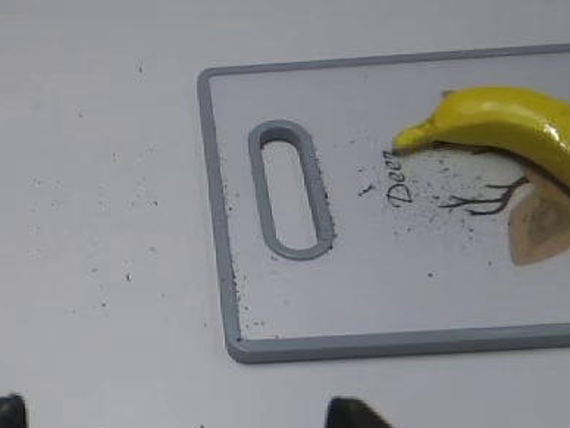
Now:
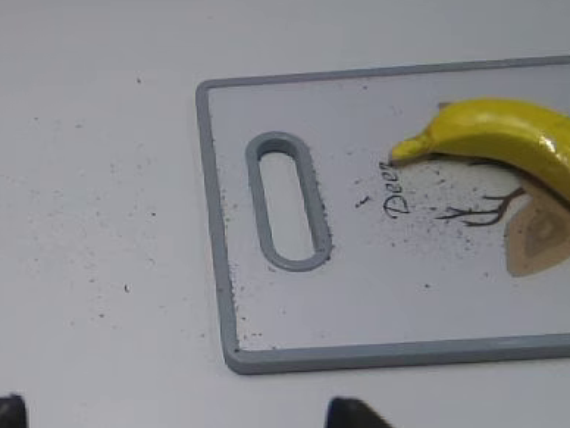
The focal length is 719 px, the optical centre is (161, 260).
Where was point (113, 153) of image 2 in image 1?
[115, 142]
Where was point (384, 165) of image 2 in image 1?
[387, 154]
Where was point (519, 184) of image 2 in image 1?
[523, 173]
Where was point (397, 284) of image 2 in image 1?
[400, 273]
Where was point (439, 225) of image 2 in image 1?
[443, 214]
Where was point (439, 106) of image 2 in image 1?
[443, 94]
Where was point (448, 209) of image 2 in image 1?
[452, 198]
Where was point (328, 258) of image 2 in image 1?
[330, 247]
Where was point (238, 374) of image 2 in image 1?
[241, 363]
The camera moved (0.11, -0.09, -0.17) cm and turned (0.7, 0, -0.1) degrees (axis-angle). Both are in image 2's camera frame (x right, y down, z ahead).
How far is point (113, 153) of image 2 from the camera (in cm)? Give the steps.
Match in image 1: (115, 142)
Lens distortion: small
Without the rotation = (115, 142) rotated by (-0.7, 0, 0.1) degrees = (115, 151)
Parallax in x = 115 - 113 = 2 px, too small to triangulate
Depth by eye: about 47.5 cm
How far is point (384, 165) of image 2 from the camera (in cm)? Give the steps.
Match in image 1: (387, 154)
Lens distortion: small
Without the rotation = (387, 154) rotated by (-0.7, 0, 0.1) degrees = (387, 163)
Parallax in x = 387 - 384 = 3 px, too small to triangulate
Depth by eye: about 44.9 cm
